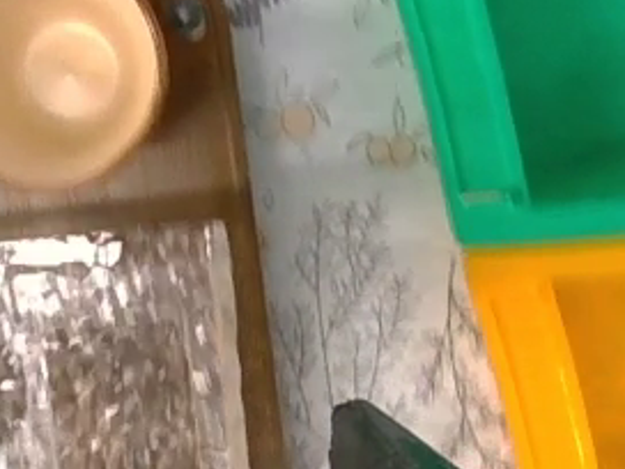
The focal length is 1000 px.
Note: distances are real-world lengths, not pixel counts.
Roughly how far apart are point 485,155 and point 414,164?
0.141 feet

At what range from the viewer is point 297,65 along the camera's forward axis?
0.340 metres

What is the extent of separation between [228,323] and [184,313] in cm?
1.3

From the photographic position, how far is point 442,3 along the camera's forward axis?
11.91 inches

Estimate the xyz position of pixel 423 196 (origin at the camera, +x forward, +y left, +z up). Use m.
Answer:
(0.349, -0.036, 0.012)

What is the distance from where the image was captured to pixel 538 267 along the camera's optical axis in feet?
0.993

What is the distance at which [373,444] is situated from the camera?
12.1 cm

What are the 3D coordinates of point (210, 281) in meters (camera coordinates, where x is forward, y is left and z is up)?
(0.246, 0.026, -0.012)

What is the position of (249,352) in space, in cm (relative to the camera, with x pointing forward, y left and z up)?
(32.2, 2.1, -3.9)

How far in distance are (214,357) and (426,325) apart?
13.1 cm

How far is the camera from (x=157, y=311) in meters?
0.240

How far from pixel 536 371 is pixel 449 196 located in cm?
6.0

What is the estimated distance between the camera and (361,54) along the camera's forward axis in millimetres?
341

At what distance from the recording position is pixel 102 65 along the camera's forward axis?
26.0cm

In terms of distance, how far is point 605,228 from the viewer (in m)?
0.283

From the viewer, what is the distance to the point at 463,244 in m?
0.321

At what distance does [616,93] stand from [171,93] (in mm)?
147

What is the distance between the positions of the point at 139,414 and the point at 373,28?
0.490 feet
